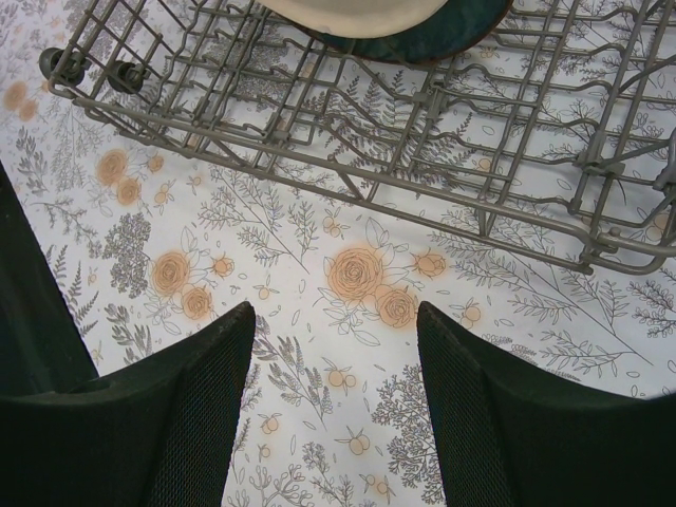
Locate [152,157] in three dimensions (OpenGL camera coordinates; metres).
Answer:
(-0.184, 0.099, -0.408)

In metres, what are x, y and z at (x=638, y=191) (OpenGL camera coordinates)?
(0.193, 0.043, -0.263)

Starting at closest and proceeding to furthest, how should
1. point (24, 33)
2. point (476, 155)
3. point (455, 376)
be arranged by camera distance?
point (455, 376) < point (476, 155) < point (24, 33)

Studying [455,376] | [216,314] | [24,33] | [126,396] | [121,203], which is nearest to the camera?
[126,396]

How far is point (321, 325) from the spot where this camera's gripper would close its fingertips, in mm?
166

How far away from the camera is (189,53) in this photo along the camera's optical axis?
0.426 meters

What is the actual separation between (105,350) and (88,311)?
0.149 ft

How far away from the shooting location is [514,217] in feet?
0.632

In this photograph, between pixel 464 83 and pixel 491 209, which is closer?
pixel 491 209

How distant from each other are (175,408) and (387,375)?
227 mm

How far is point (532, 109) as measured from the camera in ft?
0.976

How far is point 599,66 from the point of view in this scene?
29.1cm

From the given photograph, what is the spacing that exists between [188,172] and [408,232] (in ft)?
0.716

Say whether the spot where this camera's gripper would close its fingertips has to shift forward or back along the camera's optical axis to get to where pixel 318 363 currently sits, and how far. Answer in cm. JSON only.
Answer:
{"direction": "forward", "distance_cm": 15.7}

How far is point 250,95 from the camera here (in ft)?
1.264

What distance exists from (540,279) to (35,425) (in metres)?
0.281

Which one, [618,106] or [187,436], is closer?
[187,436]

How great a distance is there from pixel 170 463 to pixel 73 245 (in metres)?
0.417

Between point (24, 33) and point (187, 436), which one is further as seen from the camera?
point (24, 33)

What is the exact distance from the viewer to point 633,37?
27.9 centimetres

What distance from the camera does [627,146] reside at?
272 millimetres

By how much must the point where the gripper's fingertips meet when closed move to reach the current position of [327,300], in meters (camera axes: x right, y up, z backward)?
(-0.007, -0.013, -0.166)

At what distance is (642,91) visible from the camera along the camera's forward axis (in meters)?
0.272

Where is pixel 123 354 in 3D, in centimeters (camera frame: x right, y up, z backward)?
(-19.1, -8.5, -36.5)

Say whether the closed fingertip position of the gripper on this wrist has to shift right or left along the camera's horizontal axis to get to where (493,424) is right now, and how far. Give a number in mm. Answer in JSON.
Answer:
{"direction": "right", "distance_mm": 29}

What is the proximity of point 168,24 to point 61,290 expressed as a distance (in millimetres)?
303

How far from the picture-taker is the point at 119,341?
0.369m
